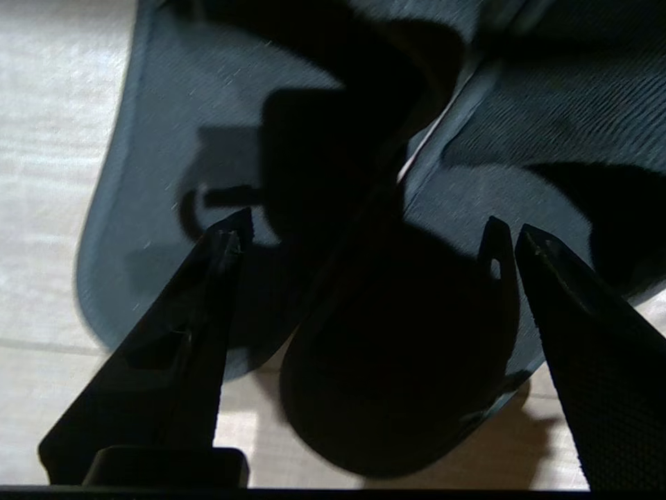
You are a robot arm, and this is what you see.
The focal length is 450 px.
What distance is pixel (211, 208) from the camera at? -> Pixel (211, 208) sits about 13.8 centimeters away.
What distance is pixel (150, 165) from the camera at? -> Pixel (150, 165) sits about 13.7 centimeters away.
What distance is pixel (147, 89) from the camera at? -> Pixel (147, 89) sits about 13.2 centimeters away.
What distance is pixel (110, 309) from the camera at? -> Pixel (110, 309) sits about 15.6 centimeters away.
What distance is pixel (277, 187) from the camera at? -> Pixel (277, 187) sits about 13.5 centimeters away.
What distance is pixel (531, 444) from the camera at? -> Pixel (531, 444) sits about 18.2 centimeters away.
